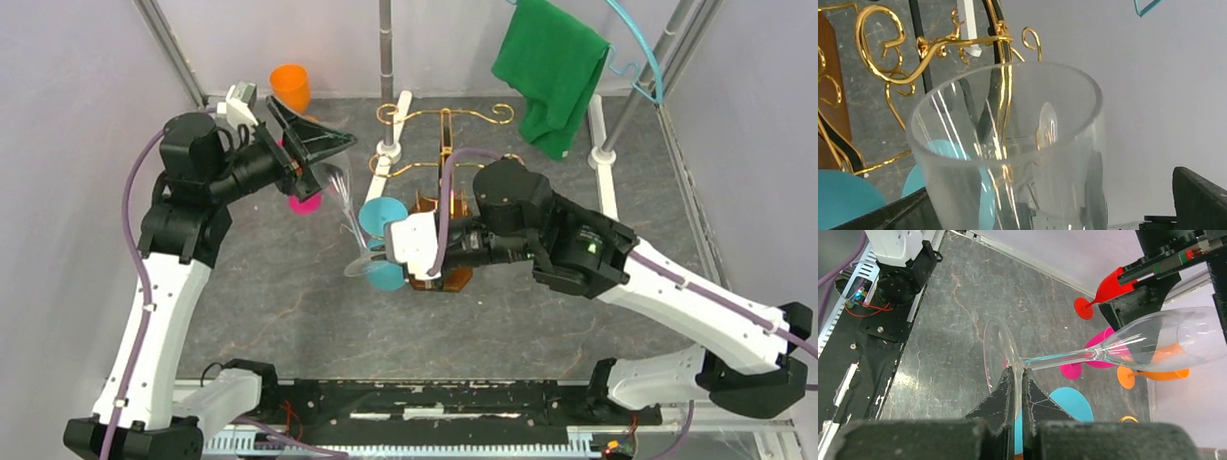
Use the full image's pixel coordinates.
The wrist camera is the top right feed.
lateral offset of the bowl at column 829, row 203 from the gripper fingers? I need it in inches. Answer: 6.6 inches to the left
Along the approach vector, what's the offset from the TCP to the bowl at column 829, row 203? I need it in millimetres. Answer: 29 millimetres
